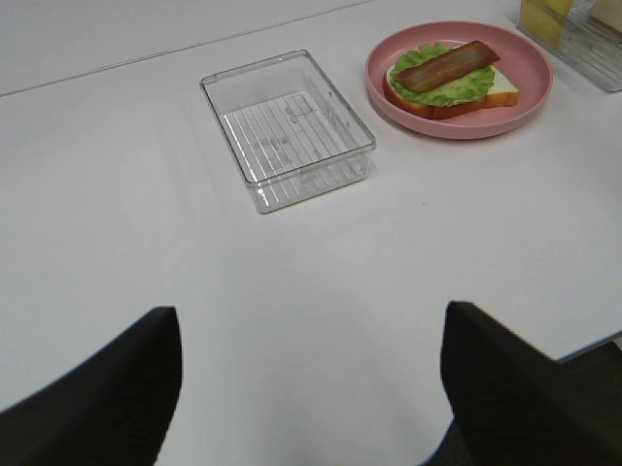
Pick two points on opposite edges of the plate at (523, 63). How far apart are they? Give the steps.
True size ≈ 20.4 cm
Edge pixels: (366, 80), (552, 80)
Apparent size = 552 − 366 = 186 px
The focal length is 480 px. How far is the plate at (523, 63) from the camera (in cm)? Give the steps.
Distance = focal length × true size ÷ apparent size = 480 × 20.4 ÷ 186 = 52.6 cm
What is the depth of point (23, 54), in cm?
69.4
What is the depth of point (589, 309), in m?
0.39
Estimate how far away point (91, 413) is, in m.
0.07
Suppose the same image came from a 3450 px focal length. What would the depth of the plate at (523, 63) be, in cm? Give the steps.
Distance = focal length × true size ÷ apparent size = 3450 × 20.4 ÷ 186 = 378.4 cm
